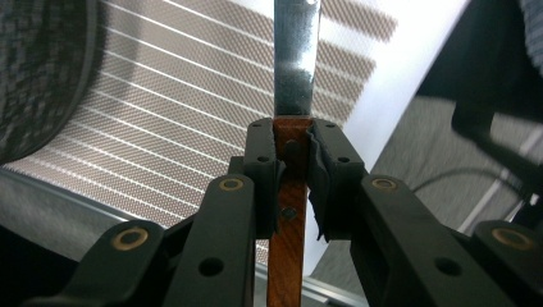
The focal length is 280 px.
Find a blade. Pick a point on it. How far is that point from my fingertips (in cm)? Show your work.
Where the fingertips would meet: pixel (296, 158), depth ≈ 11.2 cm
Blade: pixel (296, 18), depth ≈ 8.9 cm
Forward = object depth - fingertip depth = 8.9 - 11.2 = -2.3 cm
Right of the fingertips ≈ -0.2 cm
Down from the fingertips ≈ -4.6 cm
Straight-line distance = √(forward² + right² + down²) = √((-2.3)² + (-0.2)² + (-4.6)²) = 5.1 cm
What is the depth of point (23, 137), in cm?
16.1
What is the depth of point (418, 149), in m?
0.649
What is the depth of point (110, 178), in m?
0.188
